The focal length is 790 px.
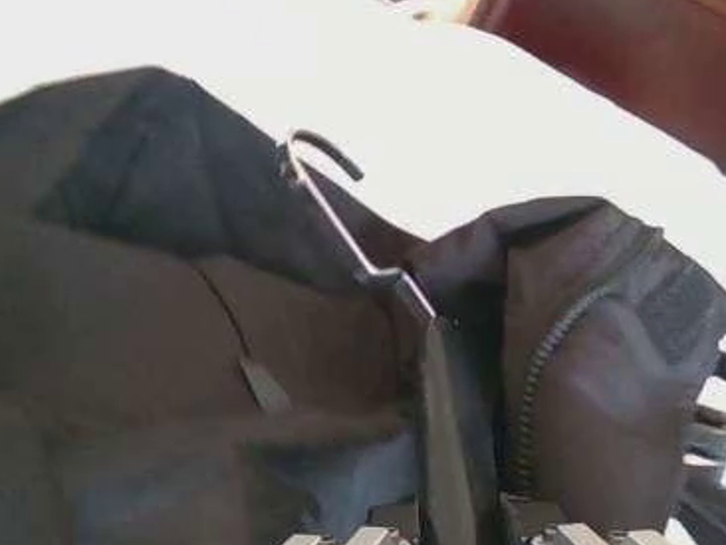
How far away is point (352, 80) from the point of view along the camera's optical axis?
1087 mm

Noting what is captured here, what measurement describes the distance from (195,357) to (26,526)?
0.110 m

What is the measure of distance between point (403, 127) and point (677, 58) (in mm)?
1236

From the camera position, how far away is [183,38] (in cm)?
87.1

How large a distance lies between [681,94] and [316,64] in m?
1.152

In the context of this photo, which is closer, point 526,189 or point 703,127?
point 526,189

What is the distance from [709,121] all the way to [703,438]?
67.19 inches

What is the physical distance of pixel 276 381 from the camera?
293 millimetres

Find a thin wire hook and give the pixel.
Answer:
[336, 220]

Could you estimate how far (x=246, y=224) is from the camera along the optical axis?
1.148ft

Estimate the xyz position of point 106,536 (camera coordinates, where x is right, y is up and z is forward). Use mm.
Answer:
(-68, -70, 205)

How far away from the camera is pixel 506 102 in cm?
103.7

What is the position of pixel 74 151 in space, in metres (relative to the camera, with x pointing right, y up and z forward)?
(-0.103, 0.043, 0.291)

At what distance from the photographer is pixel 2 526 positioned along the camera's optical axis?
0.173 m

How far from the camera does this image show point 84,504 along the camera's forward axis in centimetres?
20.8

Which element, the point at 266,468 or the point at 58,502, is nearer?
the point at 58,502

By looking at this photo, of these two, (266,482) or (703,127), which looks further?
(703,127)

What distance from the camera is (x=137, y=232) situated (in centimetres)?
32.0
